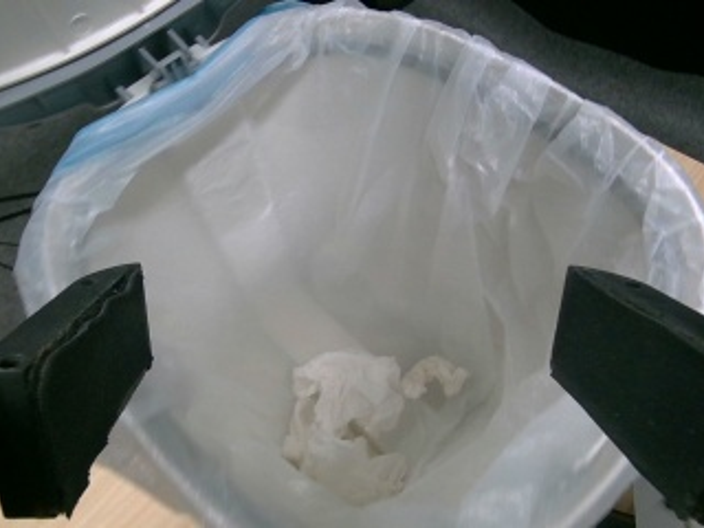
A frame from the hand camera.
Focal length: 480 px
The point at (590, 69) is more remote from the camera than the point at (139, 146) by 130.5 centimetres.
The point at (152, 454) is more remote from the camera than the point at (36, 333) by 6.2 centimetres.
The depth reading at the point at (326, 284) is 33.6 centimetres.
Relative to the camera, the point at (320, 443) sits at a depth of 33.4 centimetres.
